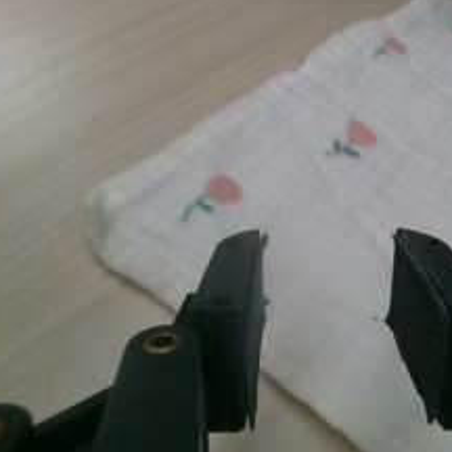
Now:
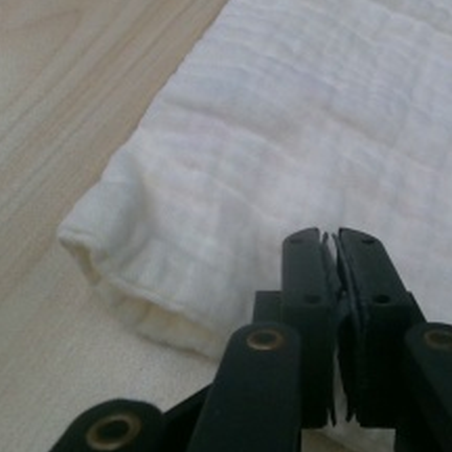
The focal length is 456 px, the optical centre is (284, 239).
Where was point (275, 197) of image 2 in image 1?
out of view
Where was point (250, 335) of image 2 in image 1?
on the gripper
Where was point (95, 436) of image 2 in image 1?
on the gripper
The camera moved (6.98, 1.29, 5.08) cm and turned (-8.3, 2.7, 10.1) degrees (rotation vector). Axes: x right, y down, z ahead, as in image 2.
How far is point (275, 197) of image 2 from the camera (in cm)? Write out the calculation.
Match in image 1: out of view, so can't triangulate
Estimated depth: about 10.7 cm
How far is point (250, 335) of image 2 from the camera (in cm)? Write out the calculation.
Match in image 1: it moves with the camera, so can't triangulate
Estimated depth: about 7.0 cm
